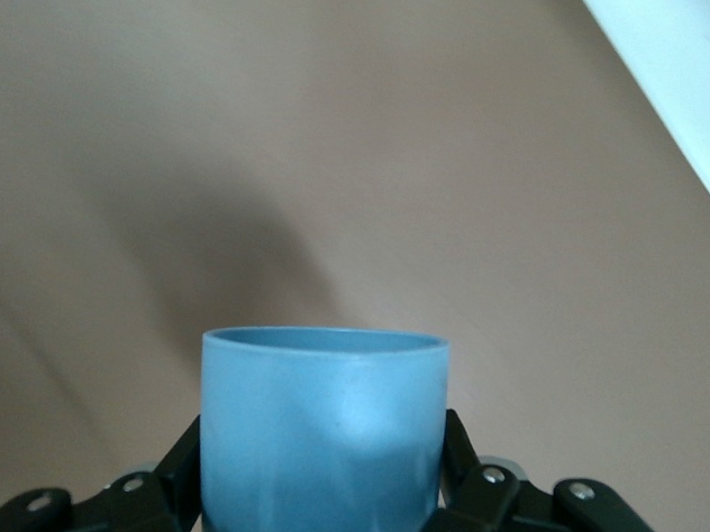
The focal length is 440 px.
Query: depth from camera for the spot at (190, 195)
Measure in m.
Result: about 0.300 metres
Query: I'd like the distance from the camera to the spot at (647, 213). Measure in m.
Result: about 0.336 metres
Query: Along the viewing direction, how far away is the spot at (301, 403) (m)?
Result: about 0.103 metres
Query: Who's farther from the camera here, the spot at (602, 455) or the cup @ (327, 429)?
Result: the spot at (602, 455)
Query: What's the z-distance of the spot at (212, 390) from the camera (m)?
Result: about 0.117 metres
